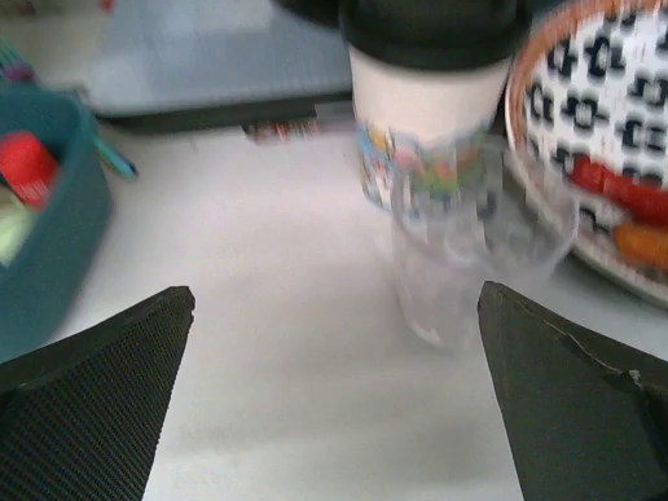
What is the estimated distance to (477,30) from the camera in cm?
20.7

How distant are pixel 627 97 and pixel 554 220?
5.04 inches

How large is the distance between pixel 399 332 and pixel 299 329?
0.164 ft

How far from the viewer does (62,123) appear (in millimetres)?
286

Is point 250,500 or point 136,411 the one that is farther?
point 250,500

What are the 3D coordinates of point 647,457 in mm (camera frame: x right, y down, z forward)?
(43, 28, 69)

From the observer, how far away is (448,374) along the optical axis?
0.24 meters

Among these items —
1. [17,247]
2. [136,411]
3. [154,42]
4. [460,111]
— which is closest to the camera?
[136,411]

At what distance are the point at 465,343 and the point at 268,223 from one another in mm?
132

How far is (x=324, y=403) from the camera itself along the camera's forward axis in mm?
235

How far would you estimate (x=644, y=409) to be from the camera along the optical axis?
0.228 feet

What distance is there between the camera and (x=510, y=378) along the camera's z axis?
4.87 inches

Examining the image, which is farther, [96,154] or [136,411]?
[96,154]

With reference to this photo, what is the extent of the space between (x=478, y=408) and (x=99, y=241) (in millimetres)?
221

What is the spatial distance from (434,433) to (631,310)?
122 millimetres

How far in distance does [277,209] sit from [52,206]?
12.3cm

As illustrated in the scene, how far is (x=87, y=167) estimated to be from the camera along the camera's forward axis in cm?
25.7

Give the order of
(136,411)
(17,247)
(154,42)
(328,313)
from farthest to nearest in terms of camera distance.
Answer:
(154,42) → (328,313) → (17,247) → (136,411)

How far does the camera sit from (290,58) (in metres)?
0.32

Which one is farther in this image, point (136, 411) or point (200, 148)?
point (200, 148)

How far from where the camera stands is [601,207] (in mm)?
258

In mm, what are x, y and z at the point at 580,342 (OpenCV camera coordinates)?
(47, 17, 96)

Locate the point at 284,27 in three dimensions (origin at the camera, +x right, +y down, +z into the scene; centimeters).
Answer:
(-3.4, -15.3, 34.4)
